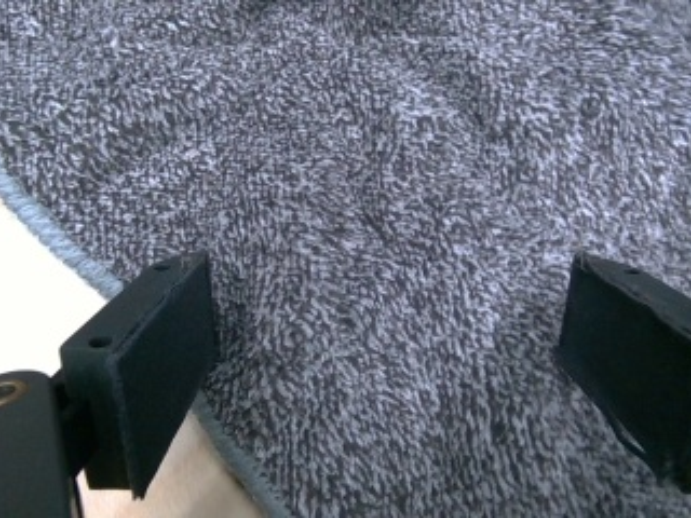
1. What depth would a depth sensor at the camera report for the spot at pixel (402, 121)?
10.8 centimetres
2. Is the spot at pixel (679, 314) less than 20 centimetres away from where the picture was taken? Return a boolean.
true
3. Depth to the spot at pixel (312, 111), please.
10.9 centimetres
